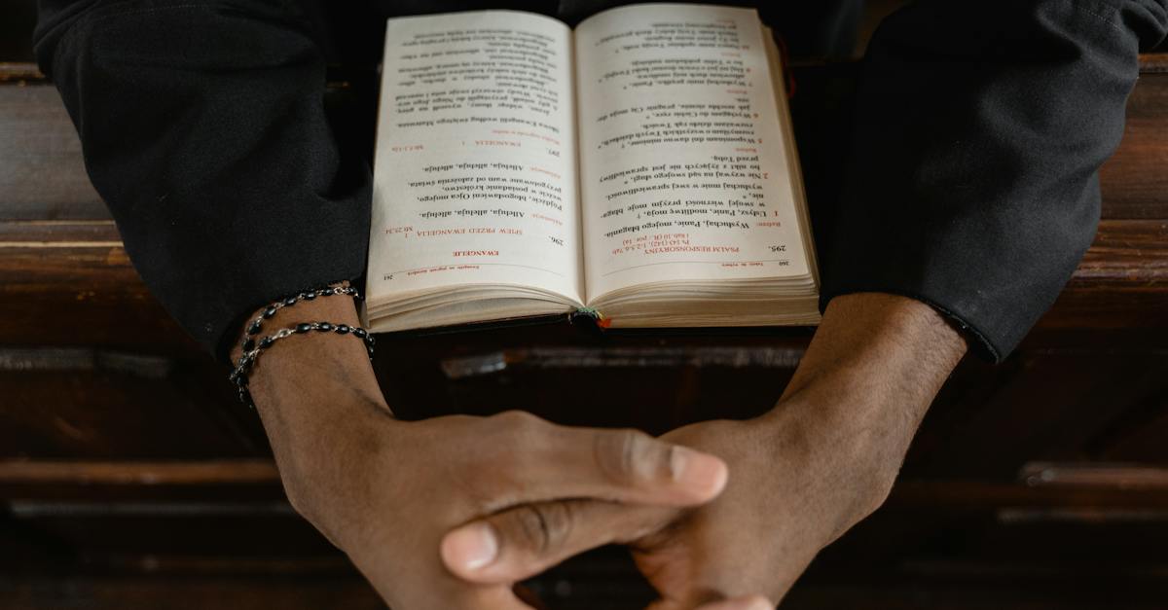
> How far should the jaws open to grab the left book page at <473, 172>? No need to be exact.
~10cm
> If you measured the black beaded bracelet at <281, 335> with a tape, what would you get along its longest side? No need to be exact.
~6cm
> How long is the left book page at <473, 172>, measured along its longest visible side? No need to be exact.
~16cm
